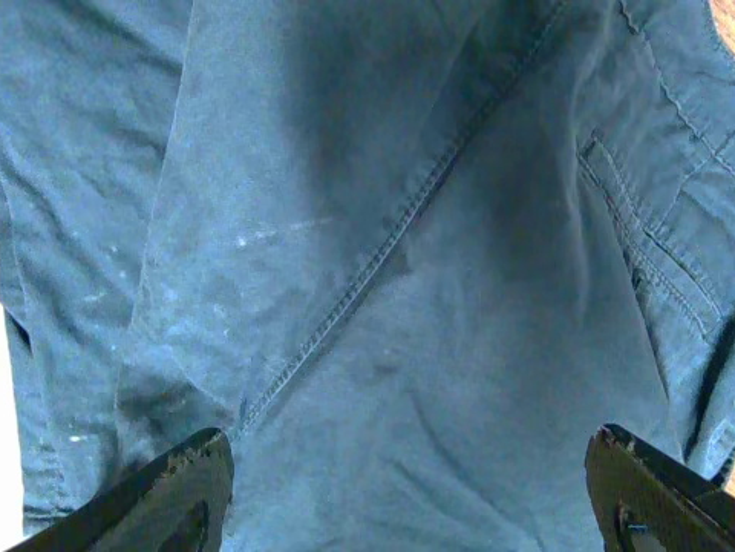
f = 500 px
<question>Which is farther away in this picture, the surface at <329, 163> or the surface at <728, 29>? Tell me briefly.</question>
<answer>That's the surface at <728, 29>.</answer>
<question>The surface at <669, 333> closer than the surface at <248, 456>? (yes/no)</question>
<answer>no</answer>
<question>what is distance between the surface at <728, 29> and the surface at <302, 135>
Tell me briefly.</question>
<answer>Roughly 21.3cm in a straight line.</answer>
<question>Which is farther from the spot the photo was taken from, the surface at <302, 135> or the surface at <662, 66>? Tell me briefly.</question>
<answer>The surface at <662, 66>, I'd say.</answer>
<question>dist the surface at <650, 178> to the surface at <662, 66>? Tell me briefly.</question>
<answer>They're about 5.0cm apart.</answer>
